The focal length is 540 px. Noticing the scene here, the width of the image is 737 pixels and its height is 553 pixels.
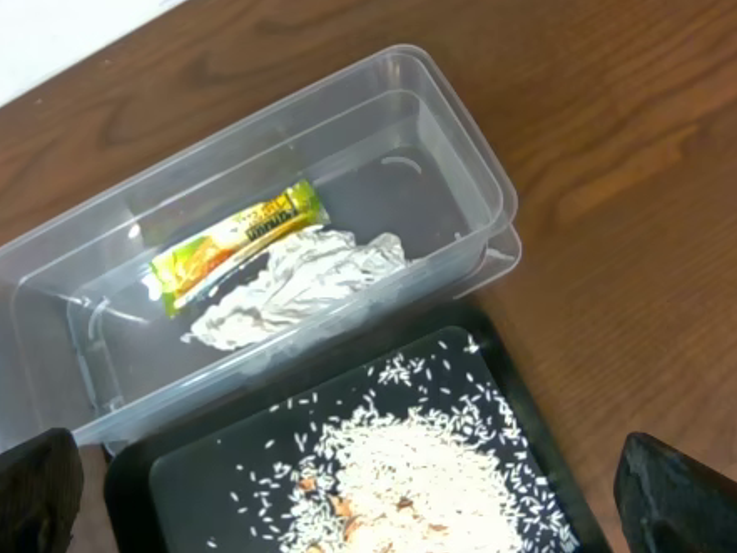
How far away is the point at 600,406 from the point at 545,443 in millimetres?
43

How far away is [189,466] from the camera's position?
36.9 cm

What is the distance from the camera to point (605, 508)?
331 millimetres

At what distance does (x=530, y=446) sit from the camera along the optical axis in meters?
0.346

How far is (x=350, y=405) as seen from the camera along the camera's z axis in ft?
1.205

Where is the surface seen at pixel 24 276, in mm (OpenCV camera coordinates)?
(-225, 0, 340)

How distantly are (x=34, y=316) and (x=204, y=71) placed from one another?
24.7cm

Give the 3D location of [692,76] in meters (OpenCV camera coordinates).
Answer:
(0.234, -0.145, 0.403)

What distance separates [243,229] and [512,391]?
214 mm

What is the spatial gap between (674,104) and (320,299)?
29.0 cm

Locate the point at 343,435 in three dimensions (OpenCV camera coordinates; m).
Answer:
(-0.017, 0.106, 0.362)

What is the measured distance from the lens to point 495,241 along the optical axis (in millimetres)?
378

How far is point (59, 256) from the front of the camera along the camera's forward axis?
346mm

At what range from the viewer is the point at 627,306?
1.195 ft

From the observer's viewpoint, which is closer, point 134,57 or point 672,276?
point 672,276

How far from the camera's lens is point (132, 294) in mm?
399

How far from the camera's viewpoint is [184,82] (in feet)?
1.513

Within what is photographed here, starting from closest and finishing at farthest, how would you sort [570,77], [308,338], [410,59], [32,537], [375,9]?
[32,537]
[410,59]
[308,338]
[570,77]
[375,9]

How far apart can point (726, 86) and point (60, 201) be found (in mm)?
523

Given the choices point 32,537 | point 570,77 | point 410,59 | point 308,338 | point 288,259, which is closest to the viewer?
point 32,537

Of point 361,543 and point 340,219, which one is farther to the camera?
point 340,219

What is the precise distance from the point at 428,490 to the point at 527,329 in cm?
12.3

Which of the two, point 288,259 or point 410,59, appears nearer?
point 410,59
